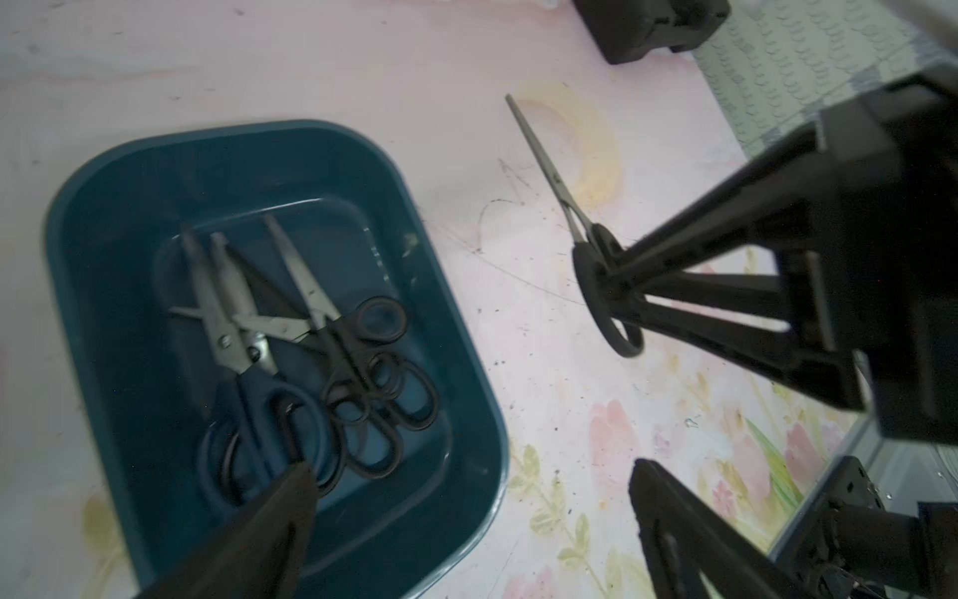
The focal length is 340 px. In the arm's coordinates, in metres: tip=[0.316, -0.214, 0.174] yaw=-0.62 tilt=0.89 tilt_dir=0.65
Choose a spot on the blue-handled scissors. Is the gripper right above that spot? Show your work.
Blue-handled scissors: pixel (257, 400)
Going straight down, the gripper lands at: (397, 452)
Offset right in the picture: about -0.087 m
Offset up in the picture: about 0.029 m
Picture right, in the arm's axes = (cos(yaw), sin(yaw)) = (cos(-0.62), sin(-0.62)) = (0.814, -0.581)
Picture up, in the arm's axes = (-sin(yaw), cos(yaw)) = (0.581, 0.814)
Move = offset right * picture right + offset up * picture up = -0.087 * (0.814, -0.581) + 0.029 * (0.581, 0.814) = (-0.054, 0.074) m
New position = tip + move = (0.316, -0.214) + (-0.054, 0.074) = (0.262, -0.140) m
Distance to move = sqrt((-0.054)^2 + 0.074^2) = 0.092 m
Lined up (within 0.02 m)? 0.092 >= 0.02, so no
